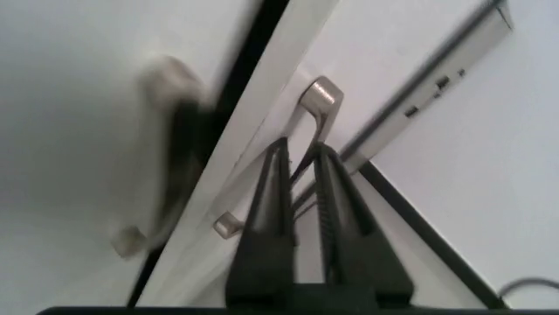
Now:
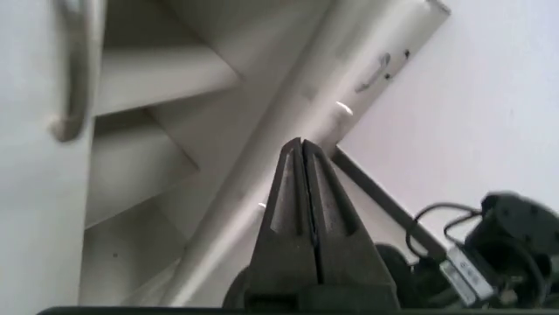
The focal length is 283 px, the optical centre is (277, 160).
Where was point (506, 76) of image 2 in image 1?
out of view
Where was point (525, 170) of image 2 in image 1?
out of view
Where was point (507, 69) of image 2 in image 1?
out of view
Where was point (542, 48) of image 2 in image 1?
out of view
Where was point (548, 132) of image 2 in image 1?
out of view
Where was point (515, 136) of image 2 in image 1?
out of view
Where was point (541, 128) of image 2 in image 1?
out of view
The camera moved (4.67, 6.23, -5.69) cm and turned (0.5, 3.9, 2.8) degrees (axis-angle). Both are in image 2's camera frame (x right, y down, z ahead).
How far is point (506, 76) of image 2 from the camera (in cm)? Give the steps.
Same point in image 1: out of view, so can't triangulate
Depth by eye ≈ 87.6 cm
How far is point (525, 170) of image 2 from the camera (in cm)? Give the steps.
Same point in image 1: out of view, so can't triangulate
Depth by eye ≈ 89.6 cm
